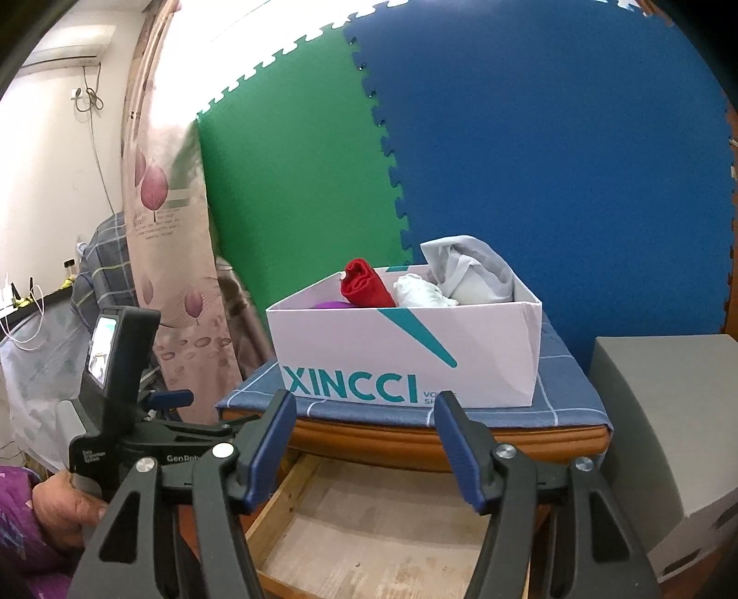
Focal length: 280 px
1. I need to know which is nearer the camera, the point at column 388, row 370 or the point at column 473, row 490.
That would be the point at column 473, row 490.
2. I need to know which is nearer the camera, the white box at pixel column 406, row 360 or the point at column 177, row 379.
That would be the white box at pixel column 406, row 360.
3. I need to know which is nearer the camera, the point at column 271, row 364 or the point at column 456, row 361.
That would be the point at column 456, row 361.
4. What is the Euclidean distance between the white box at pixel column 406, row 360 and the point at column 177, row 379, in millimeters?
They're about 713 mm apart.
